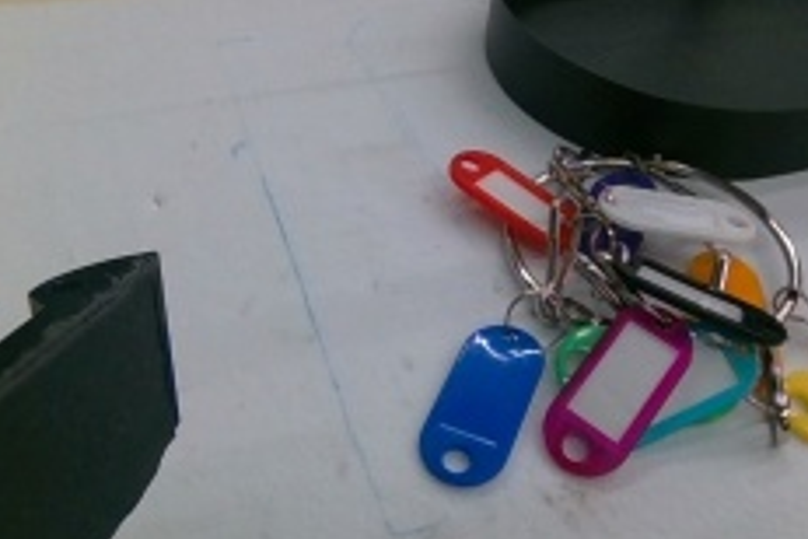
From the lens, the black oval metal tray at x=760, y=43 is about 34.3 cm away.
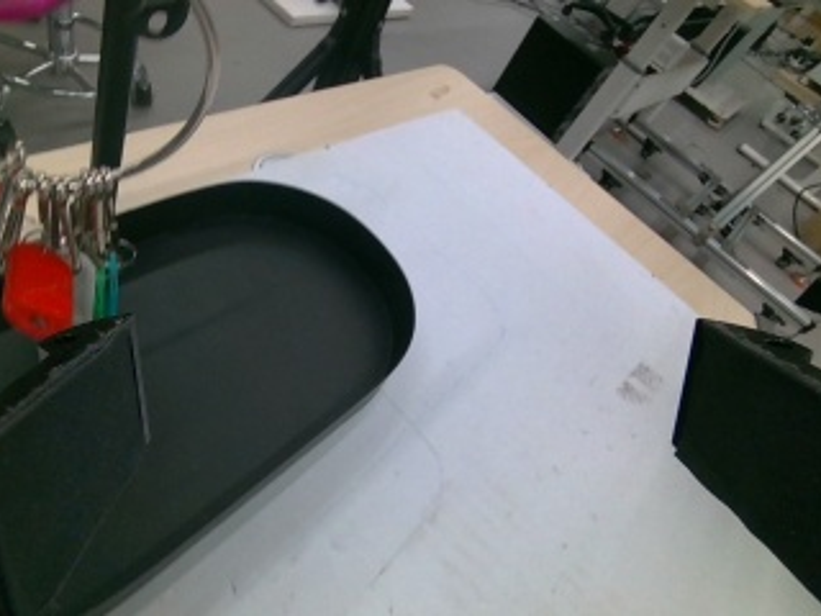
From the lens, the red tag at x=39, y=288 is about 18.4 cm away.
